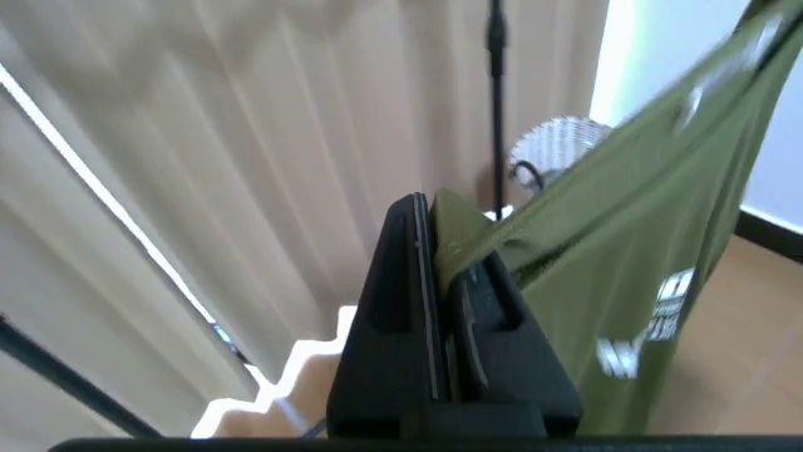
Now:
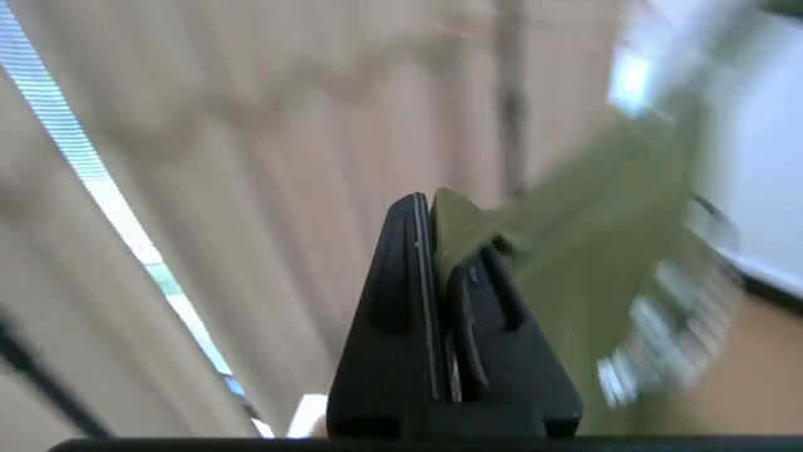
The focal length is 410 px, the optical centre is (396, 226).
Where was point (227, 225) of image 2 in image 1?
[199, 175]
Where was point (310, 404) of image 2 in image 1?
[302, 349]
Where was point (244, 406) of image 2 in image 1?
[234, 353]
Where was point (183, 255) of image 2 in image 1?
[155, 209]
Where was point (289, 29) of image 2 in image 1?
out of view
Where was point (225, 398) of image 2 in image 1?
[216, 349]
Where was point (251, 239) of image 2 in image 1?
[226, 189]
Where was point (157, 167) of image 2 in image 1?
[113, 115]
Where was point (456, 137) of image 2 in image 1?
[436, 71]
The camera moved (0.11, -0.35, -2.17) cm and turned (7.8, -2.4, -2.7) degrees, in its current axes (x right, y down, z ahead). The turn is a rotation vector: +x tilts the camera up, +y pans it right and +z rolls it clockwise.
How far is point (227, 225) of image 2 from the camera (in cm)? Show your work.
Match in image 1: (199, 175)
Lens distortion: small
Corrected for the turn = (199, 175) rotated by (-7.8, 2.4, 2.7) degrees = (223, 223)
Parallax in x = 223 − 227 = -4 px, too small to triangulate
Estimated depth ≈ 70.2 cm
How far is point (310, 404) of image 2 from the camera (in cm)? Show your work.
Match in image 1: (302, 349)
Lens distortion: small
Corrected for the turn = (302, 349) rotated by (-7.8, 2.4, 2.7) degrees = (308, 407)
Parallax in y = 407 − 404 = 3 px, too small to triangulate
Estimated depth ≈ 99.5 cm
